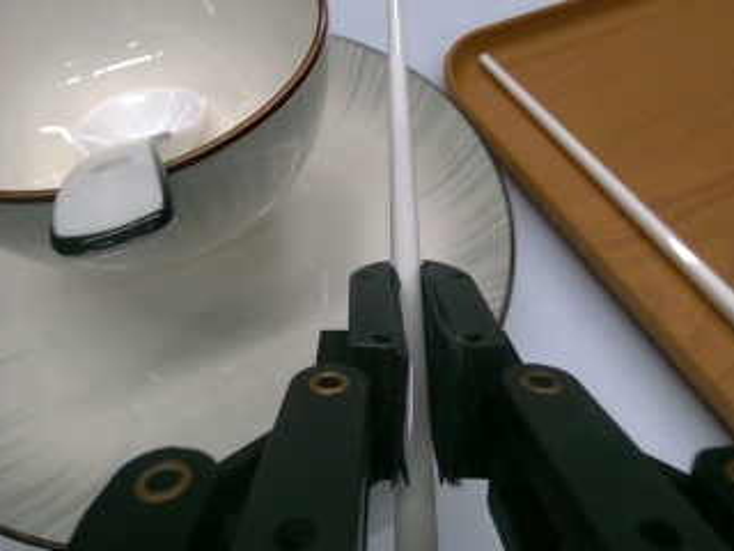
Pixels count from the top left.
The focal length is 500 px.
The camera sees the plate at x=42, y=379 at a depth of 138 millimetres.
The actual distance between the surface at x=475, y=37 and the plate at x=42, y=379 is close to 208 millimetres.
Looking through the camera, the surface at x=24, y=28 is about 145 millimetres away.
The distance between the lens and the surface at x=528, y=340 is 157 millimetres.
Relative to the camera, the surface at x=475, y=37 sits at a depth of 216 millimetres.
The range offset of the surface at x=44, y=317 beyond the surface at x=53, y=435 is 20 millimetres.
The distance between the lens and the surface at x=88, y=102 is 158 millimetres.
The direct distance between the surface at x=88, y=102 and the surface at x=10, y=391 works out to 91 millimetres.
